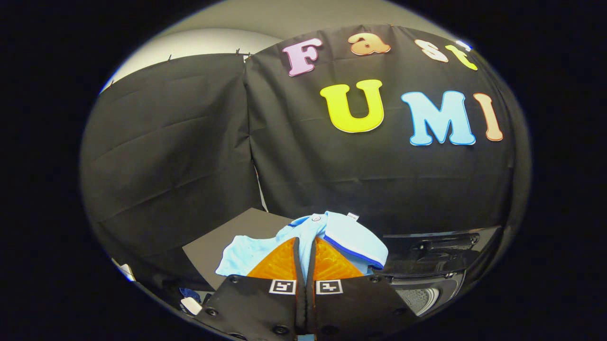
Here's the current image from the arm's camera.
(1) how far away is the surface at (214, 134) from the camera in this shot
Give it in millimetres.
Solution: about 712 millimetres
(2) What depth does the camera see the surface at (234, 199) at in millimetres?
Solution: about 809 millimetres
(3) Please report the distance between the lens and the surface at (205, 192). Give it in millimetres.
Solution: about 699 millimetres
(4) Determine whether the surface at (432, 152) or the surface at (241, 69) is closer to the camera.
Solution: the surface at (432, 152)
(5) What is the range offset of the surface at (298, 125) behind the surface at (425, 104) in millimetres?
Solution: about 325 millimetres
